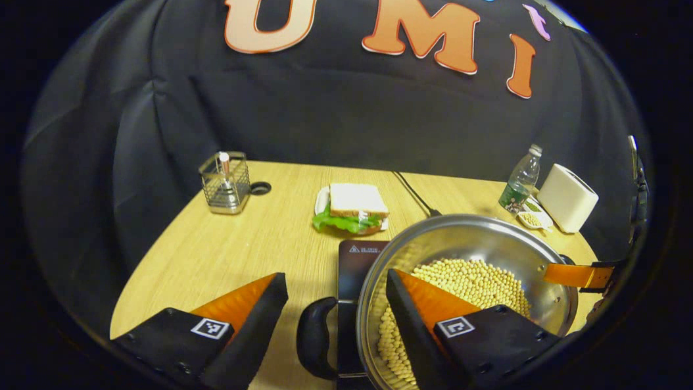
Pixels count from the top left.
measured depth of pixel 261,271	27.8 centimeters
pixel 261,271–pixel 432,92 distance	61.0 centimeters
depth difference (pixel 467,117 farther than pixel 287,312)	29.6 centimeters
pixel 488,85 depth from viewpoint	45.3 centimeters
